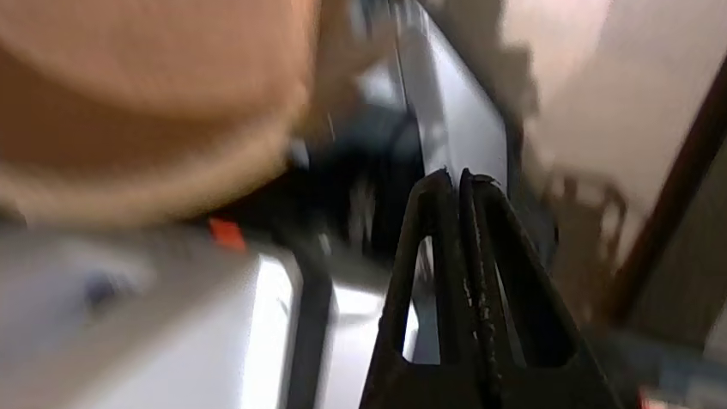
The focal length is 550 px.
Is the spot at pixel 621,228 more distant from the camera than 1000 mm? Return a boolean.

false

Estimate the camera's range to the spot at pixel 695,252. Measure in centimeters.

59.2 cm

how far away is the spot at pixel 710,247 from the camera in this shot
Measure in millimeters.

559 mm

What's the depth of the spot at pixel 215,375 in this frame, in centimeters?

33.3 cm

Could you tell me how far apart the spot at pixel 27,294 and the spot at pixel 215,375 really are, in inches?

4.4 in

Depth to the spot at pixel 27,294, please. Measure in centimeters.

30.8 cm

